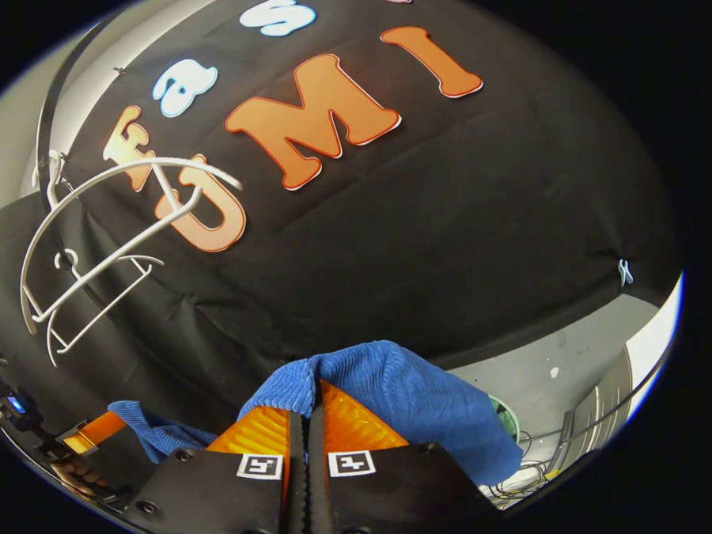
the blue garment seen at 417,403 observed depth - 5.3 in
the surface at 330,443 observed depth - 3.1 in
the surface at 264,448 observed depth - 2.7 in
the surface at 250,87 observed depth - 19.4 in
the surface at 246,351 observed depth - 39.1 in
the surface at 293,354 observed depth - 40.7 in
